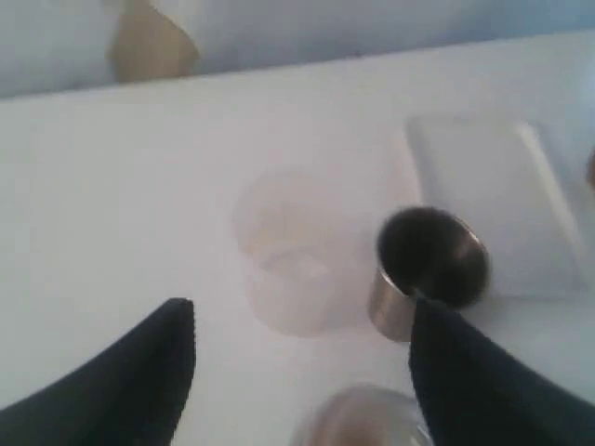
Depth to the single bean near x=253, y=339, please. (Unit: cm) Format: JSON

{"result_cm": null}

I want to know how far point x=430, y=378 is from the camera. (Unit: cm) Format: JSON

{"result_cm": 10.5}

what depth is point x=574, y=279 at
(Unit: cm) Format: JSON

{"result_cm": 50.7}

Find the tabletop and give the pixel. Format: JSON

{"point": [112, 185]}

